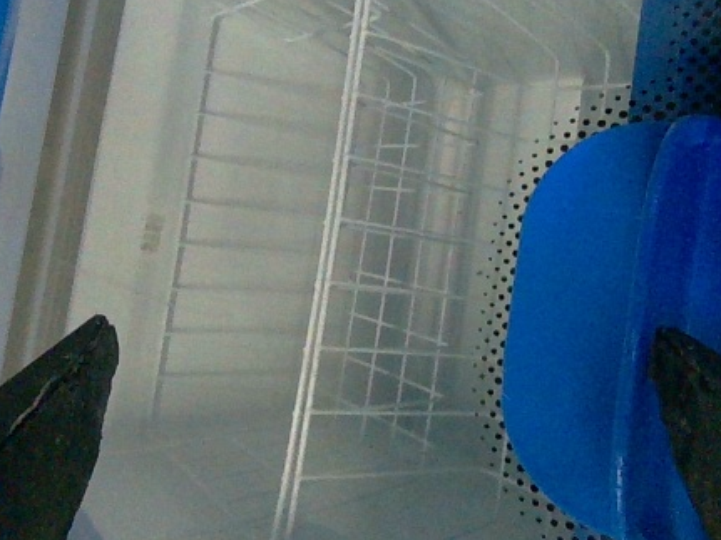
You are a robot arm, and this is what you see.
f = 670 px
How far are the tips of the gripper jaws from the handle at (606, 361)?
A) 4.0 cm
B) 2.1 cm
A) 4.0 cm

